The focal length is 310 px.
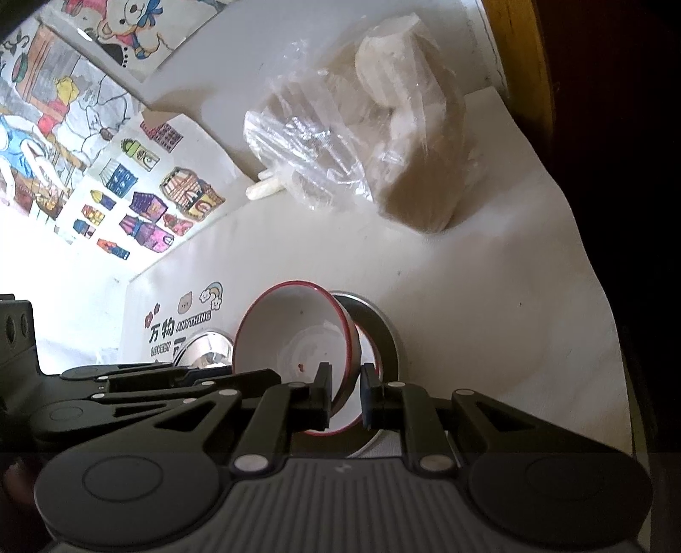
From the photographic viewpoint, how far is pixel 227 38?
0.765 ft

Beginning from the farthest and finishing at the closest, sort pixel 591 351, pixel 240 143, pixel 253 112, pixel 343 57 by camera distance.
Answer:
pixel 240 143 > pixel 253 112 > pixel 343 57 > pixel 591 351

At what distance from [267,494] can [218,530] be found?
0.46 inches

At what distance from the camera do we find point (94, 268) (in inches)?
21.56

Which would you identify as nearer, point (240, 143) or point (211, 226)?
point (240, 143)

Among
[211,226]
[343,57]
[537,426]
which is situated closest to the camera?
[537,426]

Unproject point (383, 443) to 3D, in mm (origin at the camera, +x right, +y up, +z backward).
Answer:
(27, -105, -204)

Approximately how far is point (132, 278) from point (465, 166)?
2.264 ft

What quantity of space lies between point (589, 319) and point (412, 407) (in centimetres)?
17.7

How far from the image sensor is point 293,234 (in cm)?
36.4

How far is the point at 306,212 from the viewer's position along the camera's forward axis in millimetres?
368

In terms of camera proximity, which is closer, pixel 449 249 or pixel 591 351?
pixel 591 351

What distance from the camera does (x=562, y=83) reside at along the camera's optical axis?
160 mm

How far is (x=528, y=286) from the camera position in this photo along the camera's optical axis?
0.673 ft

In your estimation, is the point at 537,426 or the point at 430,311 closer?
the point at 537,426

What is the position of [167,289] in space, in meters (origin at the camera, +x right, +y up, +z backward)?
(-0.312, 0.009, -0.491)

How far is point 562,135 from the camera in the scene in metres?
0.206

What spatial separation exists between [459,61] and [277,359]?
1.181 feet

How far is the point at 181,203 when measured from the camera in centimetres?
43.8

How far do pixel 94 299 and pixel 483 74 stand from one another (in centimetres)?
96.2

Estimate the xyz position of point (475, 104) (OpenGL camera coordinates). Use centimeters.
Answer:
(15.1, 21.8, -29.3)

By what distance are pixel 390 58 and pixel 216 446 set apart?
256 millimetres

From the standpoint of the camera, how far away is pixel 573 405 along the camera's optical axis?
15.9 centimetres
